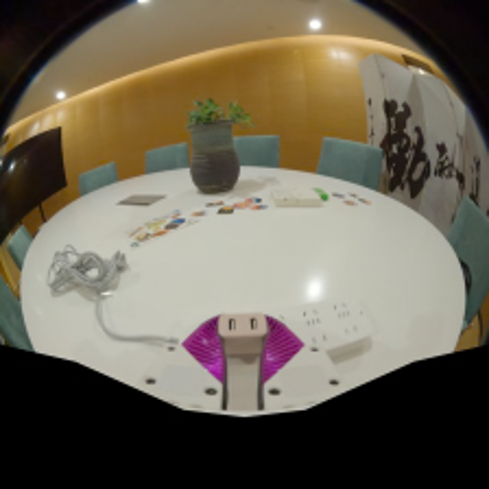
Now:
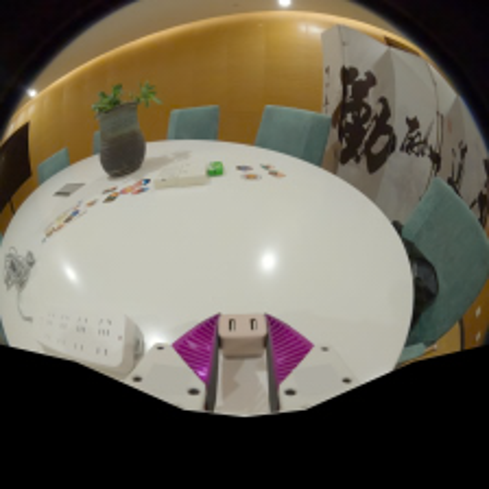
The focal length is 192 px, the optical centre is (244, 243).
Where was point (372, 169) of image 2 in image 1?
[413, 194]
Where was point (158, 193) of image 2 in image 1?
[279, 211]
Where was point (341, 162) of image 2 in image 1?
[390, 190]
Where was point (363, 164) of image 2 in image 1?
[407, 191]
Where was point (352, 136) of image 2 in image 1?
[397, 165]
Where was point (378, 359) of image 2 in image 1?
[460, 309]
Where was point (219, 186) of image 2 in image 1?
[333, 209]
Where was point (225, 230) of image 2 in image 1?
[364, 241]
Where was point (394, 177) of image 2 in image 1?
[431, 200]
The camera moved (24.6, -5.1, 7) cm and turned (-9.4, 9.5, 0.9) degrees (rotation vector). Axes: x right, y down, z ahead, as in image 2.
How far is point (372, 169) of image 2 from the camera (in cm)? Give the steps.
In image 1: (413, 194)
Lens distortion: too large to triangulate
Depth ≈ 107.2 cm
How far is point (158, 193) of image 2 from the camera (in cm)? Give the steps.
In image 1: (279, 211)
Lens distortion: too large to triangulate
Depth ≈ 46.0 cm
